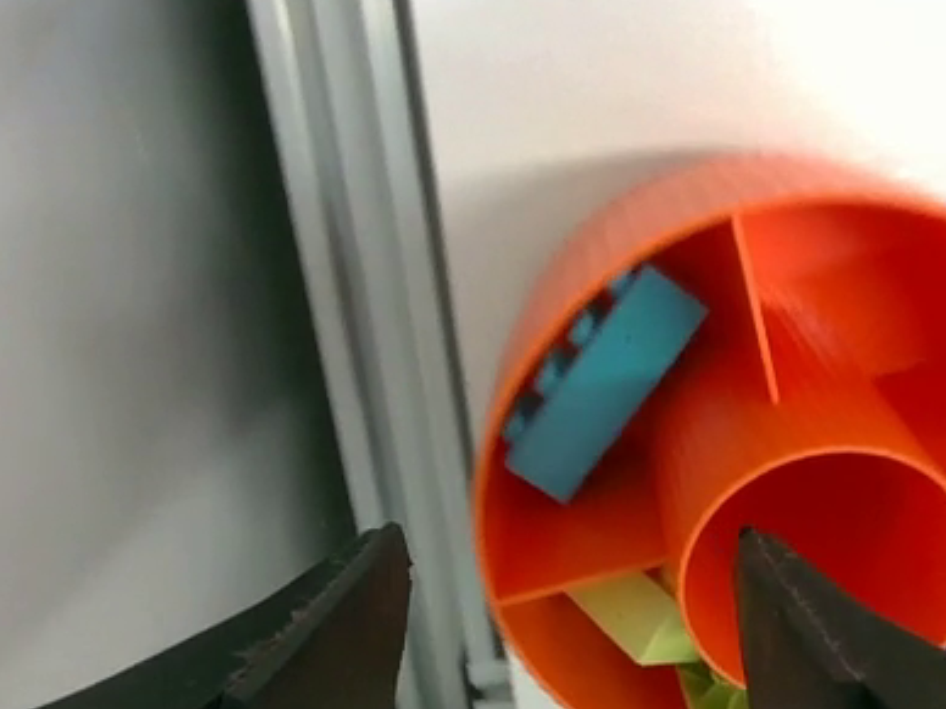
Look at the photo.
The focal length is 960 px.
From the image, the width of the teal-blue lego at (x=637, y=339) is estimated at 2.0 centimetres.
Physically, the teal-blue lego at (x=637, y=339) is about 6.3 centimetres in length.
